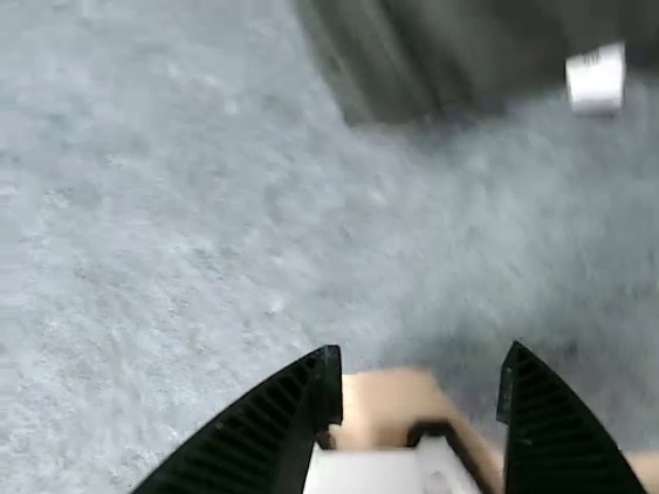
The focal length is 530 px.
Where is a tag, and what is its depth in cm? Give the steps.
Location: (595, 76)
Edge pixels: (595, 50), (595, 114)
Apparent span = 114 - 50 = 64 px
True span ≈ 1.9 cm
Distance from the camera = focal length * true span / apparent span = 530 * 1.9 / 64 = 15.7 cm
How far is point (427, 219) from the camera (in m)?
0.184
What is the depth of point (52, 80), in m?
0.162
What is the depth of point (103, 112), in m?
0.167
